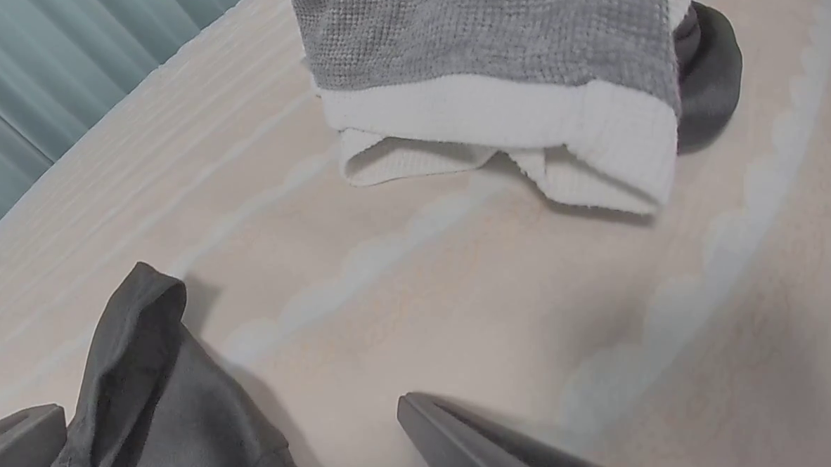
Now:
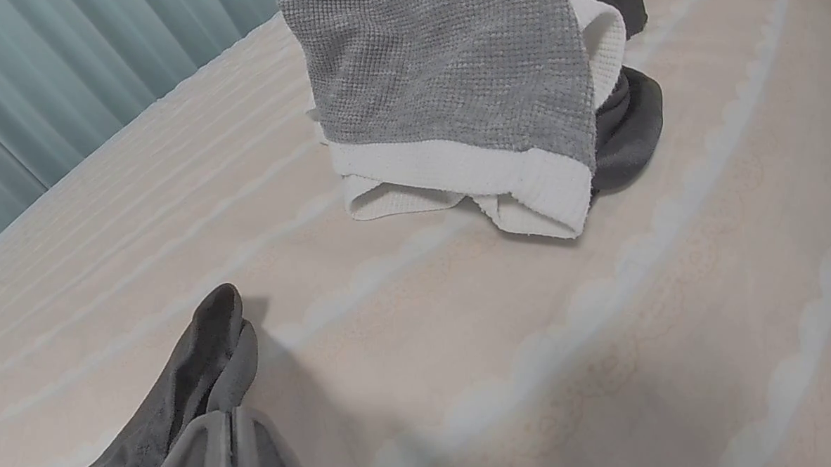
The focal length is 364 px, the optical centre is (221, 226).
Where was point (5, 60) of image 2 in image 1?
[5, 36]
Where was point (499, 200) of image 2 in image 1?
[547, 156]
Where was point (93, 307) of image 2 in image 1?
[70, 290]
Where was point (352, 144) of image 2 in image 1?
[348, 90]
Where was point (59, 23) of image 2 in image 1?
out of view
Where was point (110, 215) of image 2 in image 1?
[100, 189]
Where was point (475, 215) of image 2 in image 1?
[512, 177]
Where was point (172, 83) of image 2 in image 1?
[175, 49]
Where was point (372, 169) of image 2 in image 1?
[373, 120]
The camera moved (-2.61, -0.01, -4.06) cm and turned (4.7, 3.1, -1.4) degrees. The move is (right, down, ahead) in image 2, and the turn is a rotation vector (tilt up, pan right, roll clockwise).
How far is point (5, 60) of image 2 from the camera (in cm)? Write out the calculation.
Match in image 1: (5, 36)
Lens distortion: too large to triangulate
Depth by eye ≈ 115.6 cm
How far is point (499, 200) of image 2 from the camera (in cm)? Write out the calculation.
Match in image 1: (547, 156)
Lens distortion: too large to triangulate
Depth by eye ≈ 12.7 cm
